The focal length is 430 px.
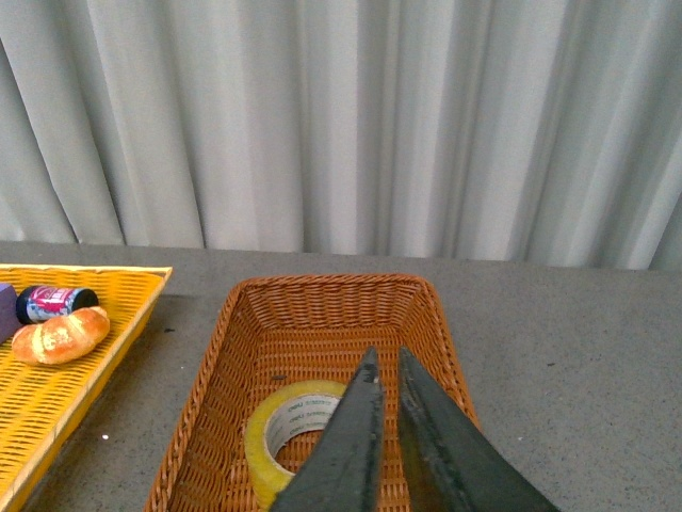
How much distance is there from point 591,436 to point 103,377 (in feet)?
1.608

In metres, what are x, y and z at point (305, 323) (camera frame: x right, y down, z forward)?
(-0.046, 0.078, 0.532)

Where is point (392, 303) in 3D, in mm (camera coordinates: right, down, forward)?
(64, 53, 532)

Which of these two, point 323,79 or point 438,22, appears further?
point 323,79

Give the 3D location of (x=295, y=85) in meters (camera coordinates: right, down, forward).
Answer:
(-0.066, -0.252, 0.609)

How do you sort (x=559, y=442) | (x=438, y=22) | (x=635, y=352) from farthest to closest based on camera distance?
(x=438, y=22)
(x=635, y=352)
(x=559, y=442)

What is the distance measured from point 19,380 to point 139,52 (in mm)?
429

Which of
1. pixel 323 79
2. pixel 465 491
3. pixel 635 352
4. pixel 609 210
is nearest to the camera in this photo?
pixel 465 491

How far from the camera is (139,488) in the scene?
0.365 meters

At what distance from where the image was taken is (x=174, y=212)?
0.705 meters

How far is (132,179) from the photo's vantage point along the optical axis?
667 mm

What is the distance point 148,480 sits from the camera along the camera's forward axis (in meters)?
0.371

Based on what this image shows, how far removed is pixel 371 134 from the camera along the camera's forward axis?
2.101 ft

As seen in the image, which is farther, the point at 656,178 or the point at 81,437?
the point at 656,178

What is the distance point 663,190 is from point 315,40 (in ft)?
1.783

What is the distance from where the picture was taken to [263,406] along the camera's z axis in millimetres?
361

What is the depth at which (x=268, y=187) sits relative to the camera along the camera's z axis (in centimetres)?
66.8

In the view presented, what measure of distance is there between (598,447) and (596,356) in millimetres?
137

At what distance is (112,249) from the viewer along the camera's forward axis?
74.4cm

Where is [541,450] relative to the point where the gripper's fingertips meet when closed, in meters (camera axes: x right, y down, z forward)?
(0.180, 0.155, 0.294)

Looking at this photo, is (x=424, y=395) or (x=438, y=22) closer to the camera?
(x=424, y=395)

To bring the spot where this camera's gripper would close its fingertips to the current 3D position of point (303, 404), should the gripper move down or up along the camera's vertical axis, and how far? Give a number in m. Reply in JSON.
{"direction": "down", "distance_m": 0.104}

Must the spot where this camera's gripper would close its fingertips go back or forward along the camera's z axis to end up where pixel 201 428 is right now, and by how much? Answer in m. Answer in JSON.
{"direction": "forward", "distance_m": 0.255}

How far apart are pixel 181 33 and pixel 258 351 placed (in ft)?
1.452

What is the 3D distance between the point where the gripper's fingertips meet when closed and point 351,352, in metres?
0.397

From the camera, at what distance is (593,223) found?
0.658 m

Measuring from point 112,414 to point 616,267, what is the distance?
75.9 centimetres
